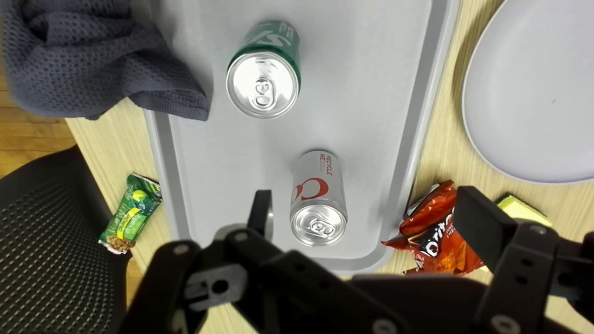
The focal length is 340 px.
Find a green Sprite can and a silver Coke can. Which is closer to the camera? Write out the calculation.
Green Sprite can: pixel (264, 69), depth ≈ 24.4 cm
Silver Coke can: pixel (320, 200), depth ≈ 31.6 cm
Comparison: 24.4 < 31.6
Answer: green Sprite can
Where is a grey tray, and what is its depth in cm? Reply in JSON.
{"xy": [222, 153], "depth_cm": 40.6}
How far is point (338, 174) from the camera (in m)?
0.367
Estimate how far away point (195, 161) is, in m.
0.413
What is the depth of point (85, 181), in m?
0.719
